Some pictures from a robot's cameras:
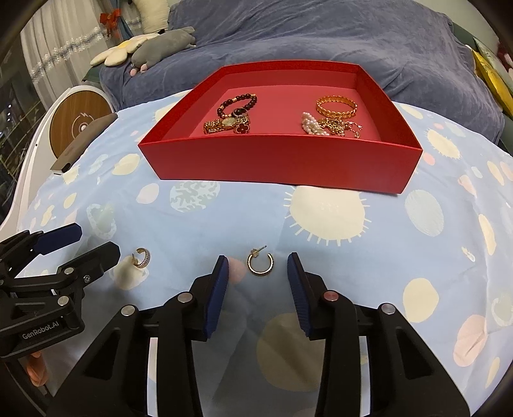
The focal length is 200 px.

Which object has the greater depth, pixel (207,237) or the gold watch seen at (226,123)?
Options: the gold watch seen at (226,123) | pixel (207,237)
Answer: the gold watch seen at (226,123)
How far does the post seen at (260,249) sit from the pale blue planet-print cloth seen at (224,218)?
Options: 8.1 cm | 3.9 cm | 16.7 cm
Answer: 3.9 cm
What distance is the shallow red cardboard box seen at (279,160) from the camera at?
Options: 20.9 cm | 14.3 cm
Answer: 14.3 cm
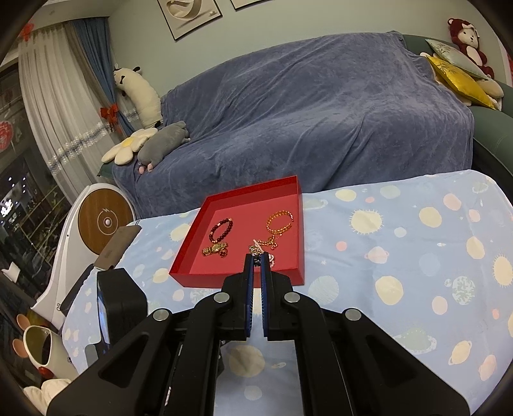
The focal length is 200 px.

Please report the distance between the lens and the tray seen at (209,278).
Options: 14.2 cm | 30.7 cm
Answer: 30.7 cm
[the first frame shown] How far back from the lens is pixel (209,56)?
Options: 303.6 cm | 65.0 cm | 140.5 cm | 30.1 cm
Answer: 65.0 cm
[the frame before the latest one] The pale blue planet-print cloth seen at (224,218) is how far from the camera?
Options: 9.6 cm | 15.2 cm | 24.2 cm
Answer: 15.2 cm
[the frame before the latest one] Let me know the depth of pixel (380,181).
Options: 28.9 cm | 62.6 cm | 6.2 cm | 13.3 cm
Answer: 13.3 cm
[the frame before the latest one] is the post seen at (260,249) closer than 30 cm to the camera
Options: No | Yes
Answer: Yes
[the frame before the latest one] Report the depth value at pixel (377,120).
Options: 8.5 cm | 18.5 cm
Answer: 18.5 cm
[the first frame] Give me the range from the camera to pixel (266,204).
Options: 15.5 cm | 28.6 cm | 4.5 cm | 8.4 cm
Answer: 15.5 cm
